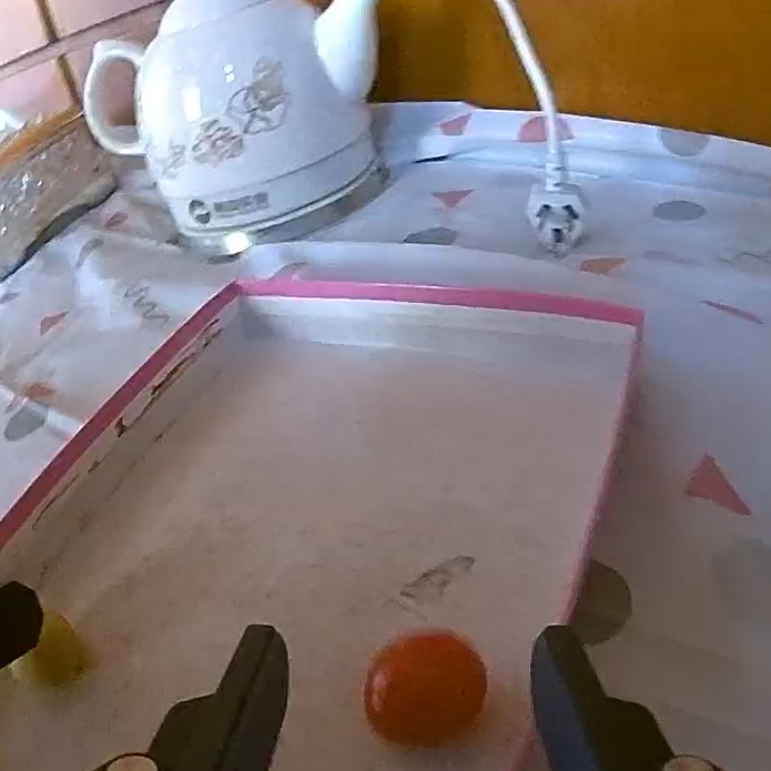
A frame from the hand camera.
Width-wise, the red tomato at (425, 679) comes in at 2.9 centimetres.
In the real scene, the red tomato at (425, 679) and the yellowish fruit at (56, 658) are separated by 11.8 centimetres, point to point.
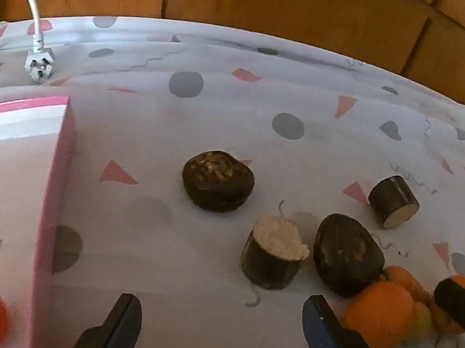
Width-wise, the round brown kiwi-like fruit at (219, 182) comes in at 4.3 centimetres.
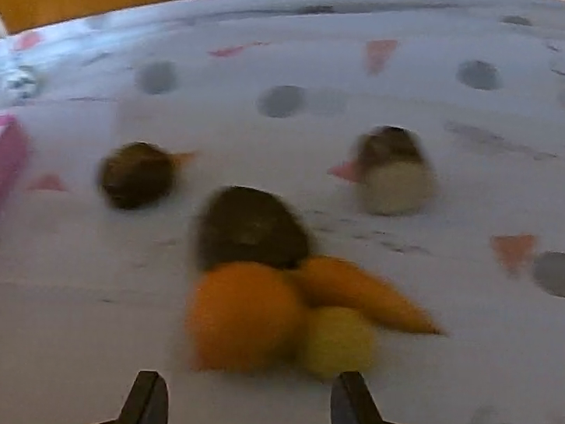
Width-wise, the small yellow fruit at (338, 342) comes in at 2.4 centimetres.
